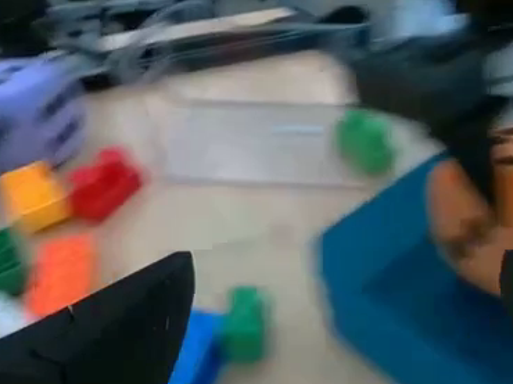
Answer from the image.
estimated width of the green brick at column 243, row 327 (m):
0.025
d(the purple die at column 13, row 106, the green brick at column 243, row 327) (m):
0.279
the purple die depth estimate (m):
0.365
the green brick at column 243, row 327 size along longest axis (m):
0.043
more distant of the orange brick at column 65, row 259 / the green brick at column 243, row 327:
orange brick
